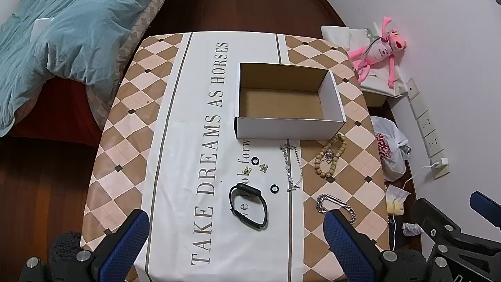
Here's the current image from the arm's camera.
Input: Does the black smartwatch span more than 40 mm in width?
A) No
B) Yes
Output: B
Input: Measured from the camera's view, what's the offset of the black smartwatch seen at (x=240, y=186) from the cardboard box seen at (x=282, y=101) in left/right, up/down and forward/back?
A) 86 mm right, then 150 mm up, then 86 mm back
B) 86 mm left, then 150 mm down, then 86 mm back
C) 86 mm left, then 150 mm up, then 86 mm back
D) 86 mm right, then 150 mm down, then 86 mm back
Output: B
